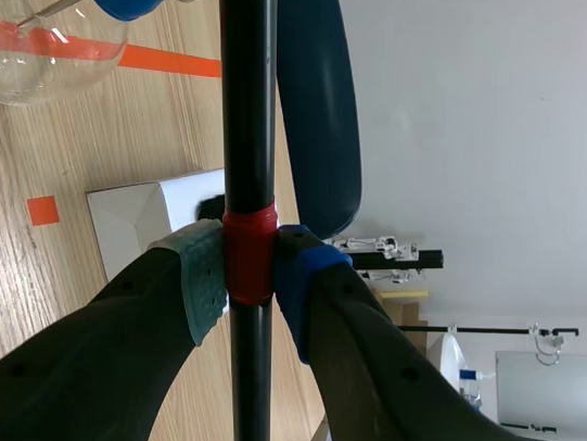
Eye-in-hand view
**Question:** Find the depth of the spot at pixel x=441, y=201.
**Answer:** about 179.4 centimetres

**Question:** Which object has the greater depth, the spot at pixel x=152, y=25 or the spot at pixel x=454, y=60?
**Answer:** the spot at pixel x=454, y=60

**Question:** I need the actual distance from the spot at pixel x=571, y=41 to the spot at pixel x=46, y=174, not the on-screen one.
**Answer:** about 140.0 centimetres

**Question:** Give the depth of the spot at pixel x=571, y=41 relative to the camera.
**Answer:** about 119.9 centimetres

**Question:** Between the spot at pixel x=450, y=285 and the spot at pixel x=193, y=26, what's closest to the camera?
**Answer:** the spot at pixel x=193, y=26

**Question:** What depth does the camera see the spot at pixel x=46, y=174 at?
**Answer:** about 29.9 centimetres

**Question:** Can you estimate how far the spot at pixel x=441, y=201 is from the spot at pixel x=193, y=26?
**Answer:** about 152.9 centimetres

